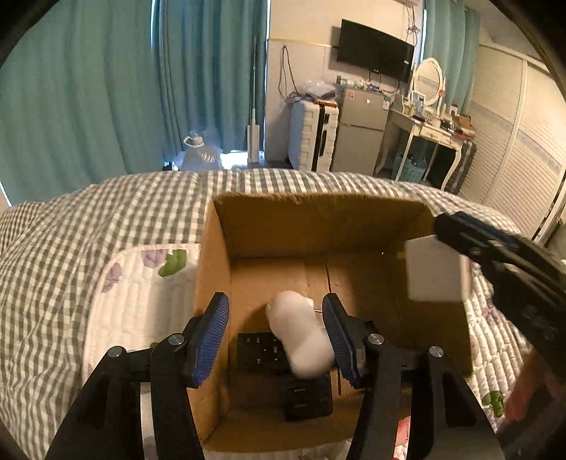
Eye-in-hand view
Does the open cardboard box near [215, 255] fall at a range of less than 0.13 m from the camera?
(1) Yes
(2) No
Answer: (2)
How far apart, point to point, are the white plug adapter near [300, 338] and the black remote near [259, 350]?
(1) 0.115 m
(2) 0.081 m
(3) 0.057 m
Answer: (3)
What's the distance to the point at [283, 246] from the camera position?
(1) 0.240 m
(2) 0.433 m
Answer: (1)
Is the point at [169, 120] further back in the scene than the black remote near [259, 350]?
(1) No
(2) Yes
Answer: (2)
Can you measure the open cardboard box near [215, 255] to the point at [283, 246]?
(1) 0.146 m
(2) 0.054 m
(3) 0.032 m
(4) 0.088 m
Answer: (4)
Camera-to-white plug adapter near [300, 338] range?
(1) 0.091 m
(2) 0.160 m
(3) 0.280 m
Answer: (2)
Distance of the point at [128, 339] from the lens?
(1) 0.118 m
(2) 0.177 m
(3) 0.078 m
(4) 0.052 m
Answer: (2)
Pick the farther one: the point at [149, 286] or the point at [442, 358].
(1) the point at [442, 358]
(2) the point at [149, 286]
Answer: (2)
